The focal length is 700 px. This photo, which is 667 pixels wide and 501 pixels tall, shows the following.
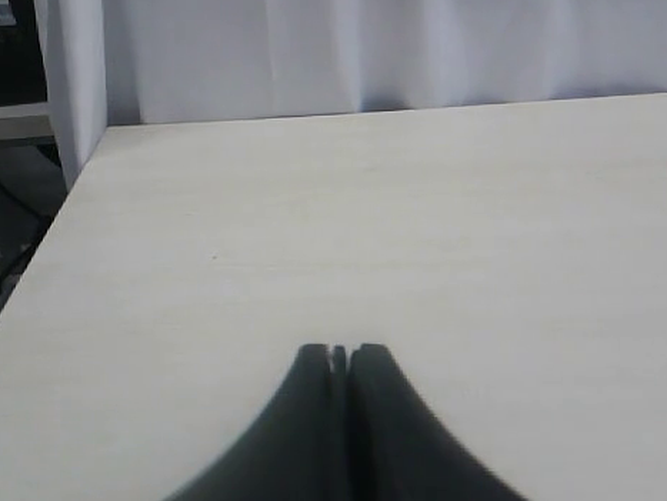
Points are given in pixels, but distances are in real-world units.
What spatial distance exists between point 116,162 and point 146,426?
1.046ft

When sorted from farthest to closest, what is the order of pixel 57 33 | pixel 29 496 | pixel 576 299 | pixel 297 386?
pixel 57 33 > pixel 576 299 > pixel 29 496 > pixel 297 386

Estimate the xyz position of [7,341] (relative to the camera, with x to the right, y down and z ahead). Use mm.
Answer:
(-192, 54, 425)

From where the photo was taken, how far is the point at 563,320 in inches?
16.08

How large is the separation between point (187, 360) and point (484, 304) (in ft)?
0.585

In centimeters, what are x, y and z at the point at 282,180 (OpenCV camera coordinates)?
(-4.2, -5.7, 57.3)

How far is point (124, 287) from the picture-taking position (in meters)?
0.464

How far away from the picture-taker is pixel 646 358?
379mm

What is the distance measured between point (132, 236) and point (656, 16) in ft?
1.675

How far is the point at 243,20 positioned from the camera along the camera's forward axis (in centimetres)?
62.3

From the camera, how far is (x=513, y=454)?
1.091 feet

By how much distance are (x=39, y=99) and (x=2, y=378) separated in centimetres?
45.0

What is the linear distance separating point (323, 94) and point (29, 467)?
1.408ft

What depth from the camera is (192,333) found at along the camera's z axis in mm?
420

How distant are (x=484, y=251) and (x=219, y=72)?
0.321 m

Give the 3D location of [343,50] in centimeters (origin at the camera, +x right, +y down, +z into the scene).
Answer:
(0.9, -18.3, 64.3)

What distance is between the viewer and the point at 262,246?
0.494m

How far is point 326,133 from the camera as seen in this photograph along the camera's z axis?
25.32 inches

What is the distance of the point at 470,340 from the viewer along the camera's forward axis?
1.311ft

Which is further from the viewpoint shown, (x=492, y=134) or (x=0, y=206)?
(x=0, y=206)

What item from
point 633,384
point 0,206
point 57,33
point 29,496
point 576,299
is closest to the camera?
point 29,496

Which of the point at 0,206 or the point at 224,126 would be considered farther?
the point at 0,206

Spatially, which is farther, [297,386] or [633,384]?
[633,384]
